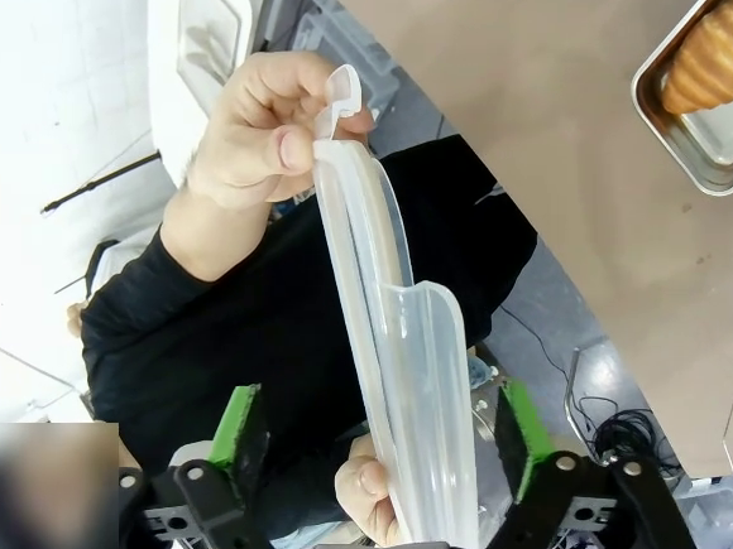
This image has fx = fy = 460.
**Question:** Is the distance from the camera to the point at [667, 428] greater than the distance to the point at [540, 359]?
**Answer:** no

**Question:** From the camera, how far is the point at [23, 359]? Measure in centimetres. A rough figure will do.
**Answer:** The camera is 324 centimetres from the point at [23, 359].

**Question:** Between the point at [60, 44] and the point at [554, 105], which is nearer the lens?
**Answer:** The point at [554, 105], I think.

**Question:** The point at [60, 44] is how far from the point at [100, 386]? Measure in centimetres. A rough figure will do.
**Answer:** Estimated: 183 centimetres.

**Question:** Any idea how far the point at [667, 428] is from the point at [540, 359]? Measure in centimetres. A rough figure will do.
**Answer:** Estimated: 151 centimetres.

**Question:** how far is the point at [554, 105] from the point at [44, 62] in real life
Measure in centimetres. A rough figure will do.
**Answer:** roughly 213 centimetres

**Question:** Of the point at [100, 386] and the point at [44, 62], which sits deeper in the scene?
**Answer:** The point at [44, 62] is farther.

